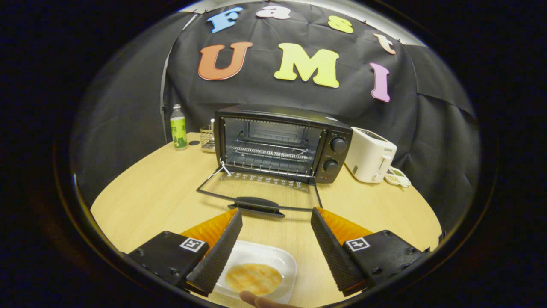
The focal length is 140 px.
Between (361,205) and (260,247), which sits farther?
(361,205)

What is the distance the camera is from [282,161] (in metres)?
0.407

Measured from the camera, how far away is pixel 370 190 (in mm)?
367

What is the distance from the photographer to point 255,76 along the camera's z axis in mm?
584

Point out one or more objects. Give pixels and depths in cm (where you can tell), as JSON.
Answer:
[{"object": "food", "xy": [253, 279]}, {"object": "bottle", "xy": [178, 127], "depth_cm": 42.3}, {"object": "plate", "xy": [286, 261], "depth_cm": 16.8}, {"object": "rack", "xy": [269, 156], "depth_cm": 42.6}, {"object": "tabletop", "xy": [162, 196], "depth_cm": 25.2}, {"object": "oven", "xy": [282, 143], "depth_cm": 51.8}]

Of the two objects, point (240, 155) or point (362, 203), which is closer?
point (362, 203)

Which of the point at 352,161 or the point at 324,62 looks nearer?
the point at 352,161

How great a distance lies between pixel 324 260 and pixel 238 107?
454 millimetres

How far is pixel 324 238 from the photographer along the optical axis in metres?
0.095

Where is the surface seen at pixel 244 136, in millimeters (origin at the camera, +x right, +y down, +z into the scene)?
(-119, -96, 494)

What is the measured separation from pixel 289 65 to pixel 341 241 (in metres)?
0.793

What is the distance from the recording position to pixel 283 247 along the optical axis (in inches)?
7.78

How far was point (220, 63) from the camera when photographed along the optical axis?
1.770ft

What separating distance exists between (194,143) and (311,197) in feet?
1.801

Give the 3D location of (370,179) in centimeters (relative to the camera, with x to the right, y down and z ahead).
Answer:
(31.1, 7.5, 38.7)

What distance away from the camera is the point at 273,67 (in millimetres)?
569

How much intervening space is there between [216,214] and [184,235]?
0.623 feet

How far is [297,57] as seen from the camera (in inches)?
21.54
